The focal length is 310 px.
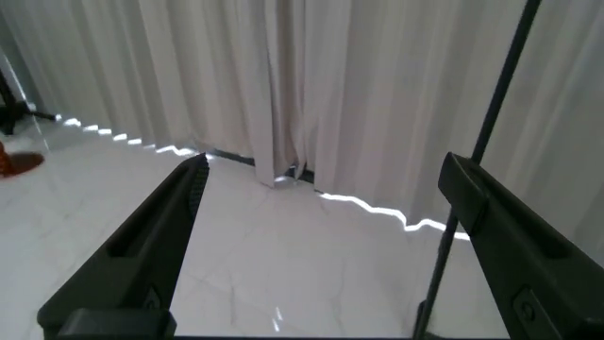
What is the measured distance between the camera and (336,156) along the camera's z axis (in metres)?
1.675

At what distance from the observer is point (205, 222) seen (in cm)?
162.5

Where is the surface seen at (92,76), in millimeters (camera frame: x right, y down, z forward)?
(-1578, -721, 2306)

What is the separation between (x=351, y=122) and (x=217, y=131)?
0.942 m

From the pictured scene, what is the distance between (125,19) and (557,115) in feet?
7.695

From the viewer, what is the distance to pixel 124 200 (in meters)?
1.795

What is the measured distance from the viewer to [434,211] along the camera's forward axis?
1.593 meters

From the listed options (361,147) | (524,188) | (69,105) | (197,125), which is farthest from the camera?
(69,105)

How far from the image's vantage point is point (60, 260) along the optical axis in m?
1.404

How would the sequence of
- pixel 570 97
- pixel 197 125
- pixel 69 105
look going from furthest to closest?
pixel 69 105 > pixel 197 125 > pixel 570 97

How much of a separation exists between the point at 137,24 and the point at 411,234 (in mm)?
2081

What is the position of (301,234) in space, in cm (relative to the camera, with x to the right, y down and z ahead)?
(0.6, 31.7, 154.9)

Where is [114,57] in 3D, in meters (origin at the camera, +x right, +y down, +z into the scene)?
(-1.298, -0.801, 2.120)

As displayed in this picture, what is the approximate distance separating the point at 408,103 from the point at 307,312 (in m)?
0.994

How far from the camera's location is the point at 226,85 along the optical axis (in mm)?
1803

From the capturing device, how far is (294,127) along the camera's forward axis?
176.1cm

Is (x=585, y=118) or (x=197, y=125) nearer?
(x=585, y=118)

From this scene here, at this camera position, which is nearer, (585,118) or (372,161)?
(585,118)

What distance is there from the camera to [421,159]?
1465mm

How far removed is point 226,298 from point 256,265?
0.198 metres

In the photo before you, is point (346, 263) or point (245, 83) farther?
point (245, 83)

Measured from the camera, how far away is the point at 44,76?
2.572 meters

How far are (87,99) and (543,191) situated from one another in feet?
10.184
